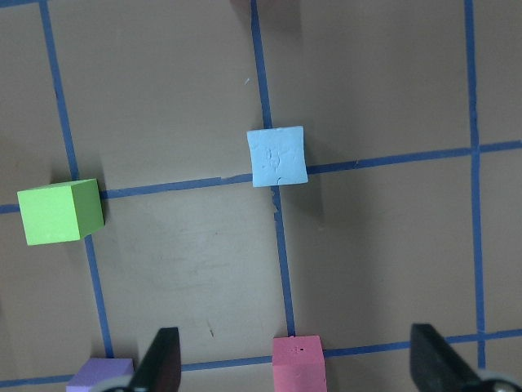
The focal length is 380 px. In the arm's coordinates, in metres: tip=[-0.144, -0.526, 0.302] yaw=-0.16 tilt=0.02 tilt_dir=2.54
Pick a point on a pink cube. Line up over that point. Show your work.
Pink cube: at (298, 358)
Where the gripper would land: (279, 218)
Gap right in the picture ≈ 0.018 m
Gap up in the picture ≈ -0.159 m
Picture right, in the arm's axes = (cos(yaw), sin(yaw)) = (cos(-0.16), sin(-0.16)) = (0.987, -0.159)
Picture up, in the arm's axes = (-sin(yaw), cos(yaw)) = (0.159, 0.987)
Move = gap right · picture right + gap up · picture up = 0.018 · (0.987, -0.159) + (-0.159) · (0.159, 0.987) = (-0.008, -0.160) m
Target = tip + move = (-0.144, -0.526) + (-0.008, -0.160) = (-0.152, -0.686) m
Length of the move = √((-0.008)² + (-0.160)²) = 0.160 m
Already lined up (within 0.02 m)? 0.160 ≥ 0.02, so no
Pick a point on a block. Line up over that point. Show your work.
Block: at (60, 212)
Where the gripper would land: (279, 218)
Gap right in the picture ≈ -0.237 m
Gap up in the picture ≈ 0.019 m
Picture right, in the arm's axes = (cos(yaw), sin(yaw)) = (cos(-0.16), sin(-0.16)) = (0.987, -0.159)
Picture up, in the arm's axes = (-sin(yaw), cos(yaw)) = (0.159, 0.987)
Move = gap right · picture right + gap up · picture up = -0.237 · (0.987, -0.159) + 0.019 · (0.159, 0.987) = (-0.231, 0.056) m
Target = tip + move = (-0.144, -0.526) + (-0.231, 0.056) = (-0.375, -0.470) m
Length of the move = √((-0.231)² + 0.056²) = 0.238 m
Already lined up (within 0.02 m)? 0.238 ≥ 0.02, so no
